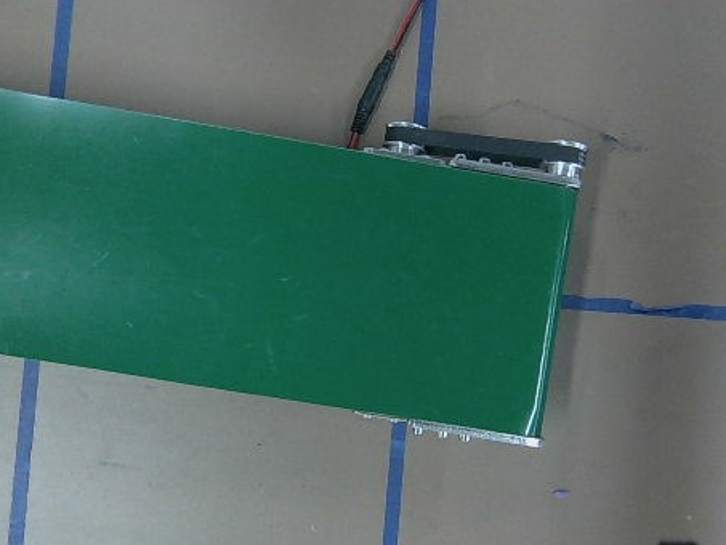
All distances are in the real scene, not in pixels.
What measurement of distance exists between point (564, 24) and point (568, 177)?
0.137 m

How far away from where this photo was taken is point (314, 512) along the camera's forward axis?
0.491 m

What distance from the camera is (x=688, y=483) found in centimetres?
50.5

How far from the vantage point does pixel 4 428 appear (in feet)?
1.586

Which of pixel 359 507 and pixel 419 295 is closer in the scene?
pixel 419 295

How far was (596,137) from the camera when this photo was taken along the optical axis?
1.675 ft

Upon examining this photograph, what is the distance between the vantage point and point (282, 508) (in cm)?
49.0

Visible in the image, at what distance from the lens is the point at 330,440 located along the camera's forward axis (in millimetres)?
493

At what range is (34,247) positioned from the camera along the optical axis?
0.425 meters

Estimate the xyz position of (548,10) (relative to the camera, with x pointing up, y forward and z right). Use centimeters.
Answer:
(18.1, 51.2, 12.8)

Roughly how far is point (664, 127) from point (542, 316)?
0.182 m

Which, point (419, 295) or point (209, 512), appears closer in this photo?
point (419, 295)

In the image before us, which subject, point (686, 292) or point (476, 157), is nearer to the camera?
point (476, 157)

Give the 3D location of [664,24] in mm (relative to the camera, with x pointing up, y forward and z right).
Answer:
(173, 516, 210)

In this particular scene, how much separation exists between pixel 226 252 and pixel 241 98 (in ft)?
0.412

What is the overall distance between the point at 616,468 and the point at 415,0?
34.8cm

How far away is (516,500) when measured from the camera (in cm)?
49.8

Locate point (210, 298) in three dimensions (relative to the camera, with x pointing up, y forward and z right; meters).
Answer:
(-0.015, 0.428, -0.088)

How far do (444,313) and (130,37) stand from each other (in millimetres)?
278

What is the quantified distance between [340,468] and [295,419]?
4.5 centimetres

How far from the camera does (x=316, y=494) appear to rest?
492 mm
